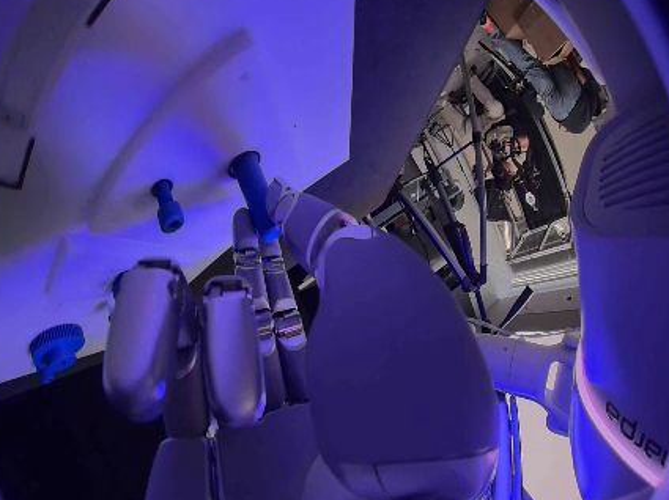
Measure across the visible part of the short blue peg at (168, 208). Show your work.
Physical size ≈ 2.4 cm
Edge pixels: (162, 180), (174, 232)
Apparent size = √((174 − 162)² + (232 − 180)²) = 53 px
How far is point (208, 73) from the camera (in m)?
0.062
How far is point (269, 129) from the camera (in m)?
0.114
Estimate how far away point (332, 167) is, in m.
0.214
